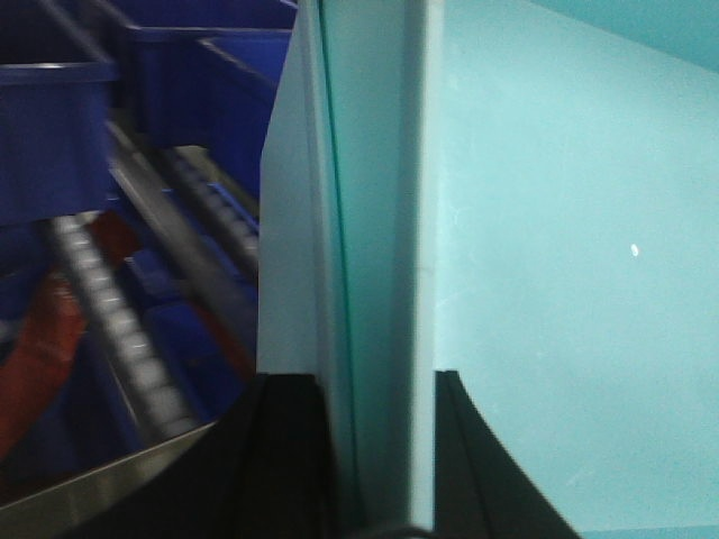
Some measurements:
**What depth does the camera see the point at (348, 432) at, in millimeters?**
~99 mm

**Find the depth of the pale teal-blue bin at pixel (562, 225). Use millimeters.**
~220 mm

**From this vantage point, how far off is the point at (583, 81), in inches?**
~9.3 in

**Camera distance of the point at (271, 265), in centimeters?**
~23.4 cm

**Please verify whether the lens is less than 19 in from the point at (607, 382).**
yes

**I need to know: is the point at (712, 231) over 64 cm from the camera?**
no

